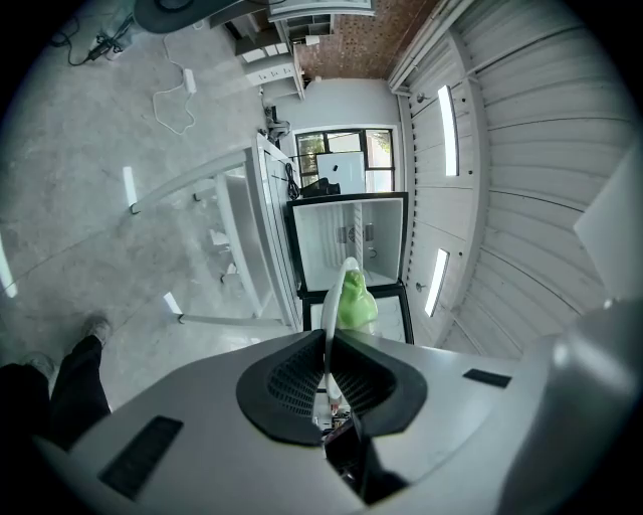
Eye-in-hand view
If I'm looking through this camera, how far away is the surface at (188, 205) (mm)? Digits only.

849

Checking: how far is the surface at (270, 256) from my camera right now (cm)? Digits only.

50.0

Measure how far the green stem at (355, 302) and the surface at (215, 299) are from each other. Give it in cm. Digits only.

137.3

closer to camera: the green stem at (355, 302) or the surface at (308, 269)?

green stem at (355, 302)

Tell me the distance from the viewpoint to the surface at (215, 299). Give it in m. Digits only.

1.080

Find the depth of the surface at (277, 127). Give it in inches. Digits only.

87.7

